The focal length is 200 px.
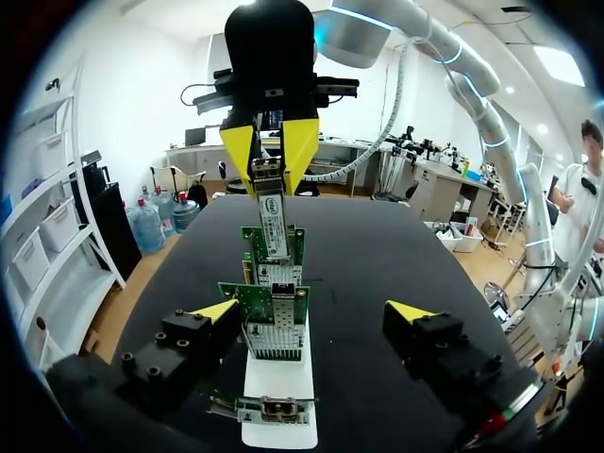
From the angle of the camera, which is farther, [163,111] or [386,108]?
[386,108]

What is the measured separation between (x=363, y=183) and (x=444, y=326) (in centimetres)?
309.7

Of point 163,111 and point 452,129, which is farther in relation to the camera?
point 452,129

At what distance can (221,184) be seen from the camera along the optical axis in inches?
110.72

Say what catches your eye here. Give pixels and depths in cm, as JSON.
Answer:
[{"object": "optical module", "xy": [271, 220], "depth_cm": 13.0}, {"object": "silver network port", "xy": [281, 292], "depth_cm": 12.3}]

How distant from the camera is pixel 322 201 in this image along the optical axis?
2.065ft

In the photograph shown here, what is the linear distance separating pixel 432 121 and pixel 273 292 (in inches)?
133.20

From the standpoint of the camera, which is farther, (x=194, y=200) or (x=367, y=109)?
(x=367, y=109)

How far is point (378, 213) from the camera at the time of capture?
0.594 m

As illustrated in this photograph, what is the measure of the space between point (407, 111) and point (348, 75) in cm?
102.2

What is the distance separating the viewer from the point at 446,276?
35.8 cm

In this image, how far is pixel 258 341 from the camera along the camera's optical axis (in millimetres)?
160

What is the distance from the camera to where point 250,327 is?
0.149m

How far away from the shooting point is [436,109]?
87.00 inches

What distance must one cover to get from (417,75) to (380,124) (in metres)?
1.075

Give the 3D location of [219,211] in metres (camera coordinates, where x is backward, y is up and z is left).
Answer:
(-0.534, 0.055, 0.268)

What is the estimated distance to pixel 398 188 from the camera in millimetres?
2239

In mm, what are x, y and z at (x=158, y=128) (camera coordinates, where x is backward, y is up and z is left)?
(-1670, 1270, 1908)
